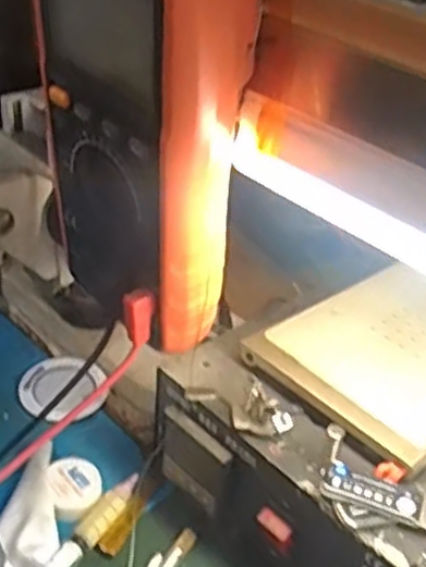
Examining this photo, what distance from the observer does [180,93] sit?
0.886 feet

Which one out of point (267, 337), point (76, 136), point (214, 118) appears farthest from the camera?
point (267, 337)

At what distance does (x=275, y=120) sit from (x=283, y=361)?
0.15 meters

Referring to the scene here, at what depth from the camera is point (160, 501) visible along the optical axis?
0.46m

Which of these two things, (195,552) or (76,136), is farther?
(195,552)

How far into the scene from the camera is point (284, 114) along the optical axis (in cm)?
29.9

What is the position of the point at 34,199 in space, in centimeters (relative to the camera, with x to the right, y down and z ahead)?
(-10.2, -4.8, 44.9)

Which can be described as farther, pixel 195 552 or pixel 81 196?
pixel 195 552

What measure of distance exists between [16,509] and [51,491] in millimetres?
21

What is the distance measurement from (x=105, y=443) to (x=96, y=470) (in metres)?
0.04

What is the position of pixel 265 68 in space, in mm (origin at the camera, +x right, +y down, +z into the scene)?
(20, -81, 299)

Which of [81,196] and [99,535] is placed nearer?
[81,196]

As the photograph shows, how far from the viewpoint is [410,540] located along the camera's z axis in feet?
1.12

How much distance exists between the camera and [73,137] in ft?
1.10

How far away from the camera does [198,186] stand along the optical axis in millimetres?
299

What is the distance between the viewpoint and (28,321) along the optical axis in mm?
592

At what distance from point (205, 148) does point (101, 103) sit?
0.05m

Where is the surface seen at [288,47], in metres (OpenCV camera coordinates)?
(0.028, -0.087, 0.294)

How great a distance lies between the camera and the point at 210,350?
43.4 centimetres

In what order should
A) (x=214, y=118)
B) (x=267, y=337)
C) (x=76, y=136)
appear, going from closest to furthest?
(x=214, y=118)
(x=76, y=136)
(x=267, y=337)

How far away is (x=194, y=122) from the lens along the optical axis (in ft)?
0.92

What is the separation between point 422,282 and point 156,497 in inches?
7.93

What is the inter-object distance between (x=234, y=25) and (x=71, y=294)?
288 mm
